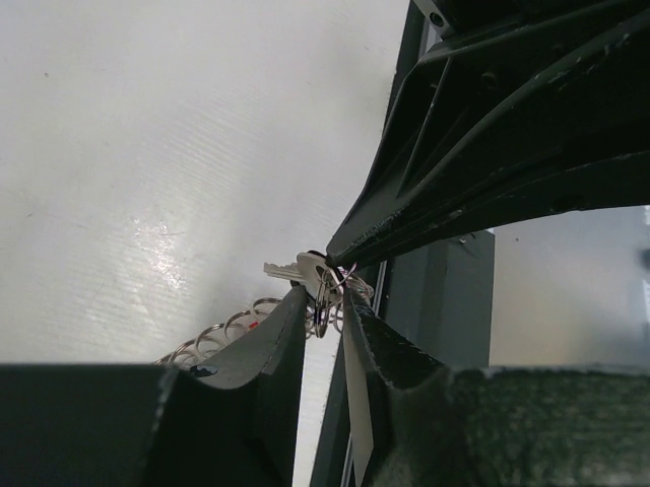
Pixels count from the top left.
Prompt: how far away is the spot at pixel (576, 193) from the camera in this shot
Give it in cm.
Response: 10.8

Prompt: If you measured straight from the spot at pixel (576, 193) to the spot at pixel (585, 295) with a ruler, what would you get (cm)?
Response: 48.8

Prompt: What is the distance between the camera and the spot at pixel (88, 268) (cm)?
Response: 24.2

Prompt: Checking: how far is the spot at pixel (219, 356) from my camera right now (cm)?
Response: 8.5

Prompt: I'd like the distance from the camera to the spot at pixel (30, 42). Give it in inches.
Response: 10.2

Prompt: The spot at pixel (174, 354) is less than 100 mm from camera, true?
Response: no

